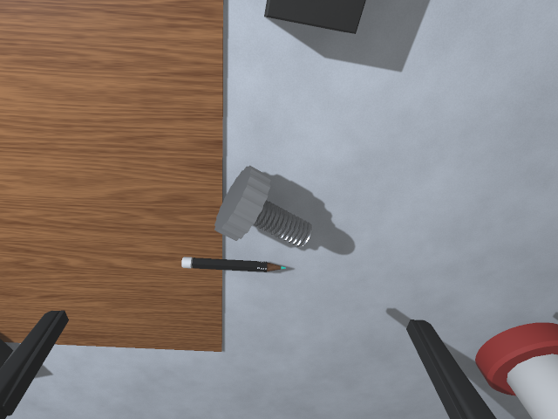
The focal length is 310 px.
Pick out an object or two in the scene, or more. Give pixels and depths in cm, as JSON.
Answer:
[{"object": "bolt", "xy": [249, 206], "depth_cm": 18.1}, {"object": "pencil", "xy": [229, 264], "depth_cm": 25.2}]

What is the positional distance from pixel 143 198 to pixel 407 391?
369 millimetres

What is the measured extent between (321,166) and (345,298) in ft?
0.45

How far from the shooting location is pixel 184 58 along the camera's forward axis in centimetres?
17.7

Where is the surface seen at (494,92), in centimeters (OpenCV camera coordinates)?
(13.0, -7.1, 20.7)

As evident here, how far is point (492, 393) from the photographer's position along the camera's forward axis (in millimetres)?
393

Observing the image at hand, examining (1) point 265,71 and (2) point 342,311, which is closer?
(1) point 265,71

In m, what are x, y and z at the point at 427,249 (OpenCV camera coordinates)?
(0.119, 0.032, 0.270)

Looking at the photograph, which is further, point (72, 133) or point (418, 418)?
point (418, 418)

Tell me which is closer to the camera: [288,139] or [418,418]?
[288,139]

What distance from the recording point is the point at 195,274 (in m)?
0.27

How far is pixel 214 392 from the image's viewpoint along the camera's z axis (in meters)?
0.37

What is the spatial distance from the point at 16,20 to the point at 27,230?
15.1cm

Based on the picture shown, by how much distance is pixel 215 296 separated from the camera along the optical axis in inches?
11.03

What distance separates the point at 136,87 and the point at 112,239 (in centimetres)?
12.4

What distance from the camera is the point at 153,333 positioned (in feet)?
0.99

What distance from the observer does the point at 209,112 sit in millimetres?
194

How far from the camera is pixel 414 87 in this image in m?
0.20
